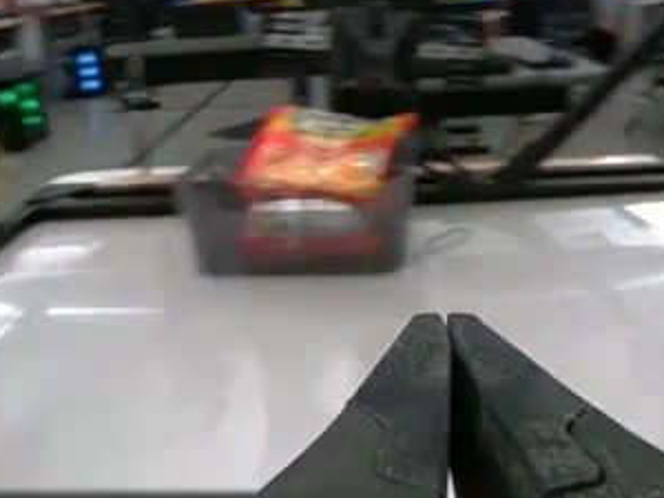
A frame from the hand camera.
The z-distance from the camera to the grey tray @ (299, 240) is 596 mm.
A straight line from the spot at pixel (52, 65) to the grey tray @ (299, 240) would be 5404 mm long.
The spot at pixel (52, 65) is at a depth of 5414 mm.
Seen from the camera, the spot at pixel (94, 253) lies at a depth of 682 mm.
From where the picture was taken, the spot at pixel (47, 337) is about 527 mm away.
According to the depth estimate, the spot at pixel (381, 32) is 548 mm from the camera.
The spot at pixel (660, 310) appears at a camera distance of 497 mm.
